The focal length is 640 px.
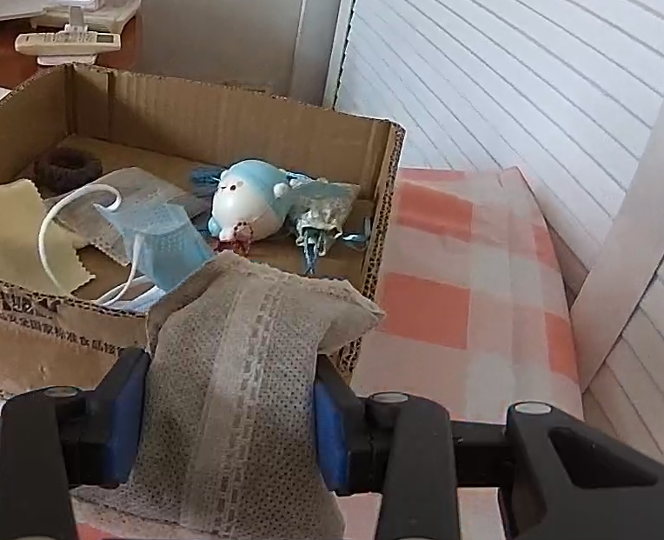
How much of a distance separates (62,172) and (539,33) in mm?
411

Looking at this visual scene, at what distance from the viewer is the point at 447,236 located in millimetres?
458

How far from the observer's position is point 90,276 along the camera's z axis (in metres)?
0.337

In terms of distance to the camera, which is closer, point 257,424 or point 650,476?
point 650,476

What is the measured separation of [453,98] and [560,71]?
195 millimetres

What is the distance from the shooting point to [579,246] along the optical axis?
0.492m

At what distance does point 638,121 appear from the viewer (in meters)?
0.417

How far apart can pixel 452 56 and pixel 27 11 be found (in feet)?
1.876

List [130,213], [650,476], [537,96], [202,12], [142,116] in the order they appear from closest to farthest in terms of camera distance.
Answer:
[650,476] → [130,213] → [142,116] → [537,96] → [202,12]

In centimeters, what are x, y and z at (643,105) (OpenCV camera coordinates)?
(22.4, -10.9, 40.9)

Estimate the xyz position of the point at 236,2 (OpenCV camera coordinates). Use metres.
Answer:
(-0.150, -0.445, 1.007)

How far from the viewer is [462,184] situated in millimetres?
537

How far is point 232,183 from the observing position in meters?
0.373

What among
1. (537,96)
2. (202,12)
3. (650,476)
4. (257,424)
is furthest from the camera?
(202,12)

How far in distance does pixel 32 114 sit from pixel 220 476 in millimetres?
368

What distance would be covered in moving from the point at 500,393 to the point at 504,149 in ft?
1.038

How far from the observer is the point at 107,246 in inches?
13.63

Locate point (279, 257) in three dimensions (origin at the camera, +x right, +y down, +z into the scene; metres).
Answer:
(-0.031, -0.007, 0.382)

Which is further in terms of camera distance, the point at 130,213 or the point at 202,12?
the point at 202,12

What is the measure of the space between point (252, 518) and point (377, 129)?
1.149 ft

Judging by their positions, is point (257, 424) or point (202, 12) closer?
point (257, 424)

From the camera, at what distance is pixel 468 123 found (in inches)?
25.98

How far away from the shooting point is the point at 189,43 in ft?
3.393
